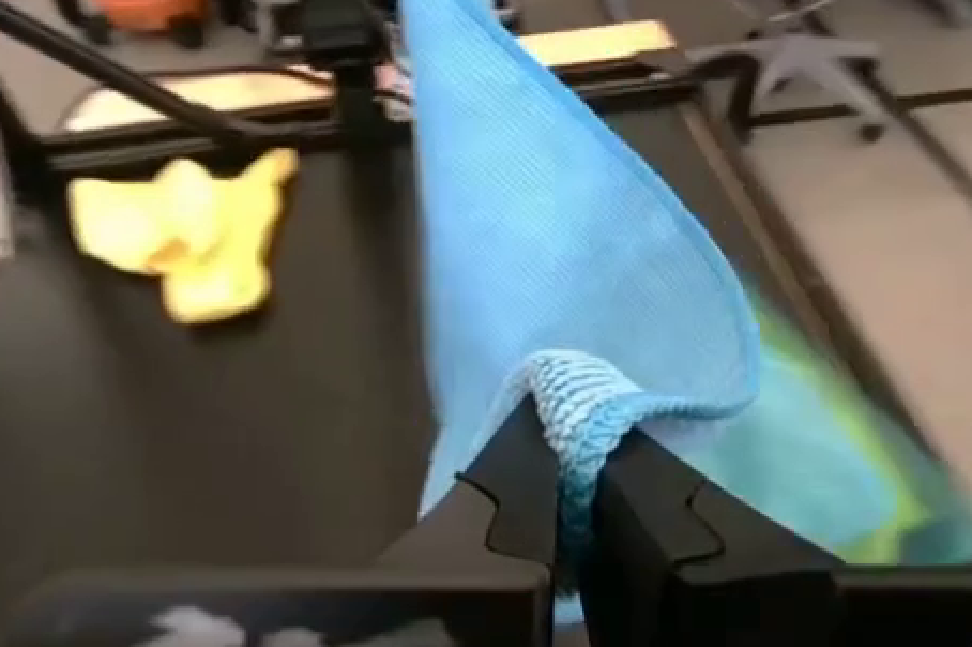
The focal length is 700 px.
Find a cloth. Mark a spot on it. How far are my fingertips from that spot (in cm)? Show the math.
Where the fingertips would meet: pixel (557, 420), depth: about 10.9 cm
Cloth: pixel (178, 226), depth: about 64.3 cm
Forward = object depth - fingertip depth = 64.3 - 10.9 = 53.4 cm
Right of the fingertips: about -30.0 cm
Down from the fingertips: about -9.0 cm
Total distance = sqrt(forward^2 + right^2 + down^2) = sqrt(53.4^2 + (-30.0)^2 + (-9.0)^2) = 61.9 cm
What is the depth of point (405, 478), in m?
0.496
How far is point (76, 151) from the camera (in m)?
0.745
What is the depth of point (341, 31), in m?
0.672
